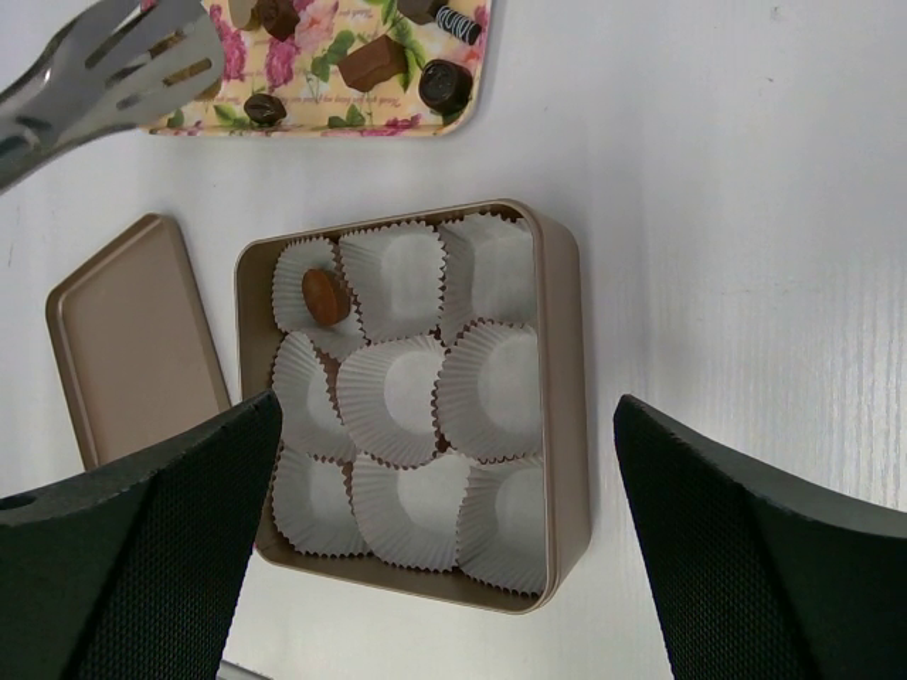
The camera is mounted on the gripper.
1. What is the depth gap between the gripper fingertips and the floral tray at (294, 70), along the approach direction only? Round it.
28 centimetres
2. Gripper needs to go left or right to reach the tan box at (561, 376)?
Right
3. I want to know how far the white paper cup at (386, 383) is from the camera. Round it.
33 centimetres
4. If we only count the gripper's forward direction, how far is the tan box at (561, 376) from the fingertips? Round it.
6 centimetres
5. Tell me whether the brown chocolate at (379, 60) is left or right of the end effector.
Left
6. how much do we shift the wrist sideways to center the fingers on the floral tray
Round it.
Left 10 centimetres
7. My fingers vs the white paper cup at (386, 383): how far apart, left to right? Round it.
Left 4 centimetres
